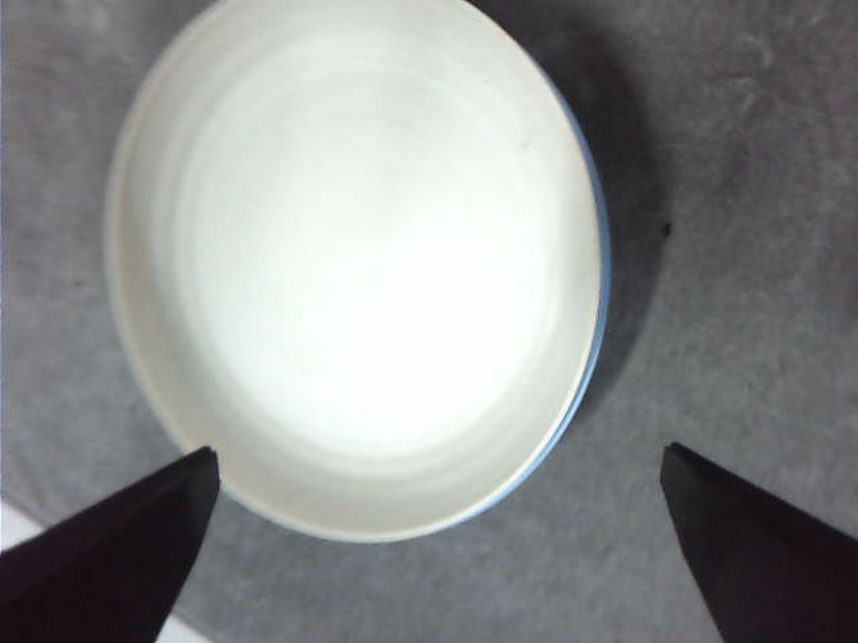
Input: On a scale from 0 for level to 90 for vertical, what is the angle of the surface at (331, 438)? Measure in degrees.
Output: Around 10°
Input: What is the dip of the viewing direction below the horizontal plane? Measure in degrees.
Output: Around 62°
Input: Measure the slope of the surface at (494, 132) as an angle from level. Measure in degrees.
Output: Around 12°
